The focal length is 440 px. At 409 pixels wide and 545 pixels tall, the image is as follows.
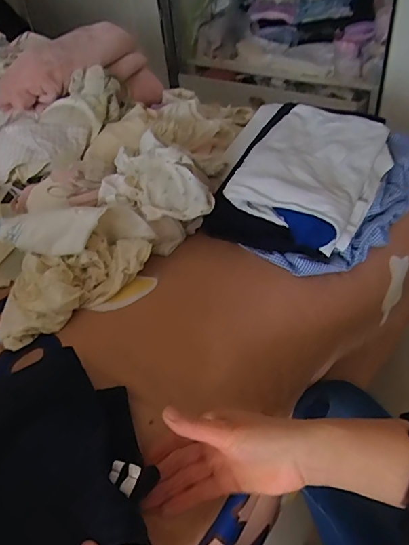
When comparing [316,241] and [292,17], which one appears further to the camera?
[292,17]

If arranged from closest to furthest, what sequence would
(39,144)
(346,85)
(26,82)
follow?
(39,144) < (26,82) < (346,85)

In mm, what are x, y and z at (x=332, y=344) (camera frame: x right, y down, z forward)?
(160, 90, 552)

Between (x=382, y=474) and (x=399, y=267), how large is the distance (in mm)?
375

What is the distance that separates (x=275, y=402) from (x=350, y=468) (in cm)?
14.2

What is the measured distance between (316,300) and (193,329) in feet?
0.52

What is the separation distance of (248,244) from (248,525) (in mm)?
355

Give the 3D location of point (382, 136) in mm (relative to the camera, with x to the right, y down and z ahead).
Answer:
(257, -196, 632)

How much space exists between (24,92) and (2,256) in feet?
1.34

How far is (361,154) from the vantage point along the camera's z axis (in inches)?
24.55

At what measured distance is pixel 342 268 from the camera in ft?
1.90

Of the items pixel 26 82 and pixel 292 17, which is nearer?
pixel 26 82

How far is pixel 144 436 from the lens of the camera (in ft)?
1.43

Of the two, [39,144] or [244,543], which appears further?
[39,144]

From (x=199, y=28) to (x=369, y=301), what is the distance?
154.8cm

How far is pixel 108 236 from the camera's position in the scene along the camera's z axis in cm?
59.6

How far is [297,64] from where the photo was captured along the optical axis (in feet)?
5.02

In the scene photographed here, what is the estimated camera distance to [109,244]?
0.60m

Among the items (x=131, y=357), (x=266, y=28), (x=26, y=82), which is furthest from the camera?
(x=266, y=28)

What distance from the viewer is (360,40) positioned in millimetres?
1387

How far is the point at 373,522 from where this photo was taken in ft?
1.51

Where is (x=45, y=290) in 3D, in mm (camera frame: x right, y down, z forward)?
(-193, 22, 536)

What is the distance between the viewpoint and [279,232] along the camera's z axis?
22.81 inches
